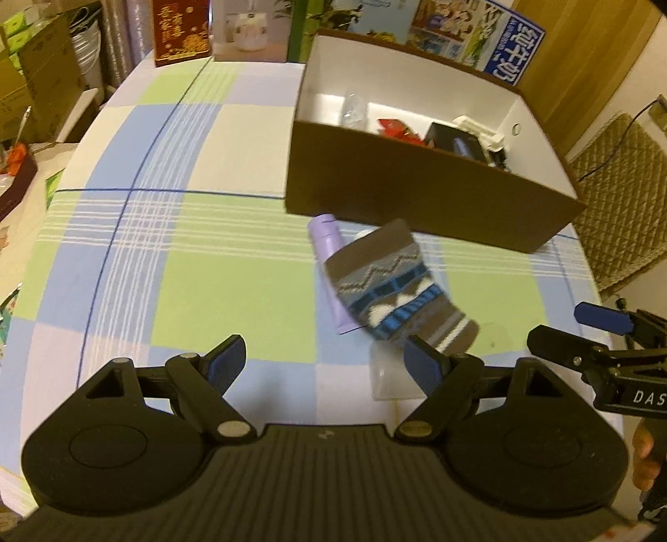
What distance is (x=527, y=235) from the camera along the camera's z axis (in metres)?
0.33

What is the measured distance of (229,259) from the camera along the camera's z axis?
0.959 ft

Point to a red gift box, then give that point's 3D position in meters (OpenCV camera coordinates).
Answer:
(181,31), at (-0.253, -0.410, 0.384)

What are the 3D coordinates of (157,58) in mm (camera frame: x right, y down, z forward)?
(-306, -377, 412)

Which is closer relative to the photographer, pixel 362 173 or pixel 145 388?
pixel 145 388

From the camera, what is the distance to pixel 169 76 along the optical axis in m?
0.42

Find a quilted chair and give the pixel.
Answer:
(621, 200)

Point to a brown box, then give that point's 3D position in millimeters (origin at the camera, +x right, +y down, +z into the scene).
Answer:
[417,195], at (89, -68, 289)

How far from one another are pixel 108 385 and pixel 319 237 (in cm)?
23.8

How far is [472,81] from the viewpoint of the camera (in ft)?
1.25

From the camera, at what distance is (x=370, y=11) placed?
0.39 m

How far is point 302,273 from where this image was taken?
0.983ft

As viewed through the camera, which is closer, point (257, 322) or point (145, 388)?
point (145, 388)

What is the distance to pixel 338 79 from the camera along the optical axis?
0.41 meters

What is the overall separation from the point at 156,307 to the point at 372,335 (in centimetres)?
20.2

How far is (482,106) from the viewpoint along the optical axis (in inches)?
16.64

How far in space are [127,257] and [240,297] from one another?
130mm

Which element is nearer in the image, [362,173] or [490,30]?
[362,173]

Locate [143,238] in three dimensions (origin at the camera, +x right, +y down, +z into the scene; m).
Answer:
(-0.190, -0.028, 0.285)

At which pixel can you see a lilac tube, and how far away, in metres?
[327, 240], 0.291 metres

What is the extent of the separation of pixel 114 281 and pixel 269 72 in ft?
1.37

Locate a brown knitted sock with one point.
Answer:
(399, 287)
